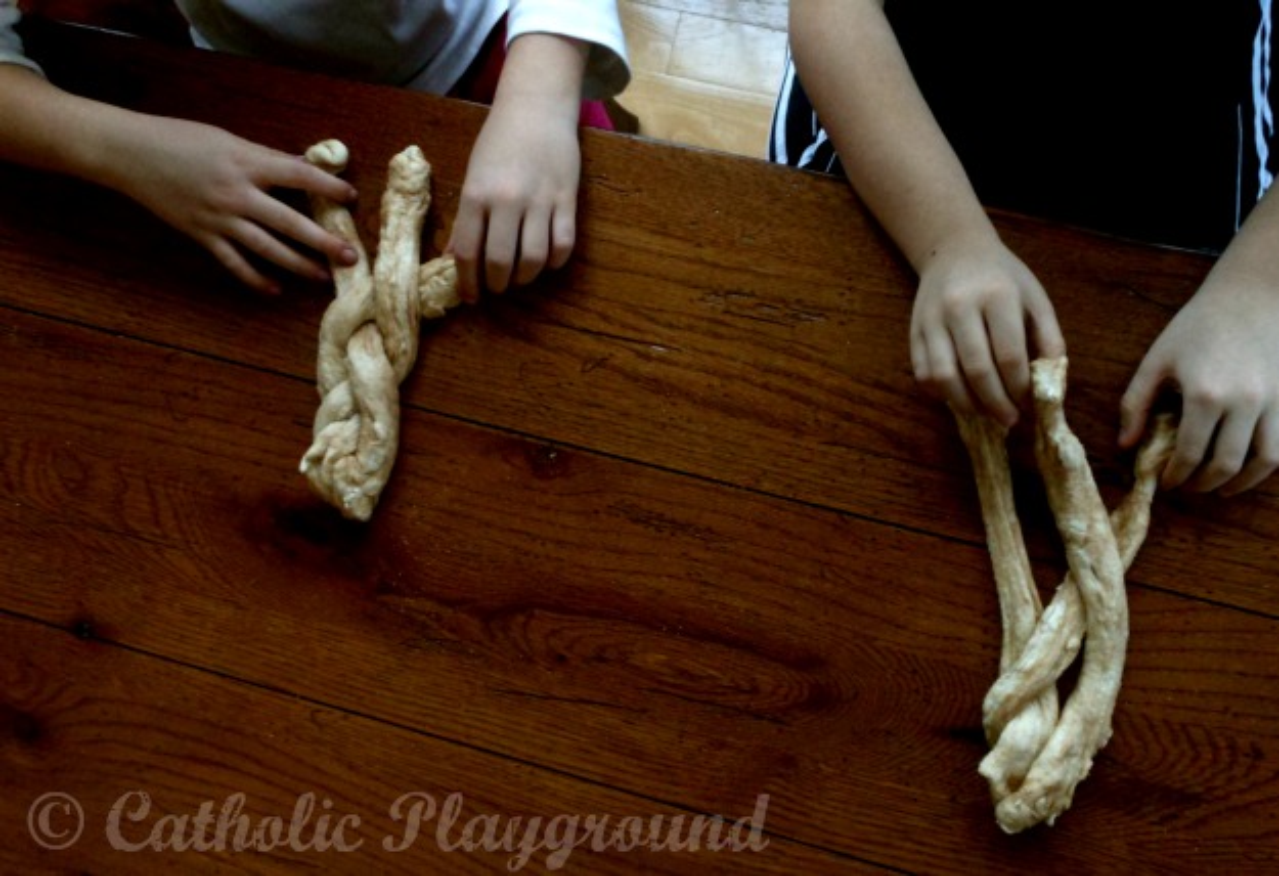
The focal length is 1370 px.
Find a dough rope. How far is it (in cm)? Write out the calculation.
Position in the image: (1067, 621)
Edges: (1038, 821), (1063, 359)
Apparent span = sqrt((1063 - 1038)**2 + (821 - 359)**2) = 463 px
Actual span ~ 22.9 cm
Depth = focal length * actual span / apparent span = 1370 * 22.9 / 463 = 67.8 cm
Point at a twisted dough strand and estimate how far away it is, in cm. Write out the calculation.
Position in the image: (371, 332)
Edges: (346, 512), (408, 148)
Apparent span = sqrt((408 - 346)**2 + (512 - 148)**2) = 369 px
Actual span ~ 19.9 cm
Depth = focal length * actual span / apparent span = 1370 * 19.9 / 369 = 73.9 cm
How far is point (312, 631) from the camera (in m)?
0.731
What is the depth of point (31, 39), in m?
0.829
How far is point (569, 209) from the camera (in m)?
0.761
